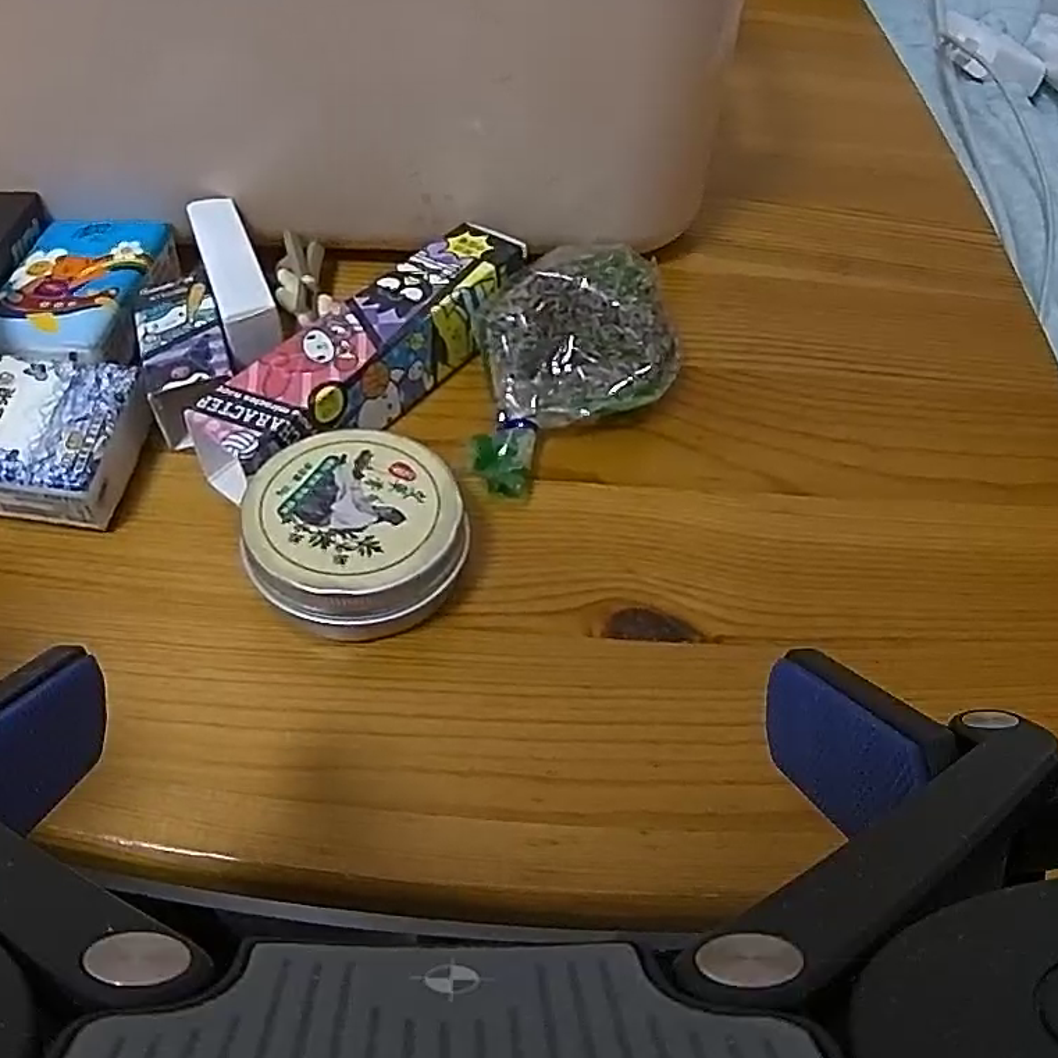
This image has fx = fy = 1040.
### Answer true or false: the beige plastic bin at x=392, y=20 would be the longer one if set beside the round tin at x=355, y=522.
true

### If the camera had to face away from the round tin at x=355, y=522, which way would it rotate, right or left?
right

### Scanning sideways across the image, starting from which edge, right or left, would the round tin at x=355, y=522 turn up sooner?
left

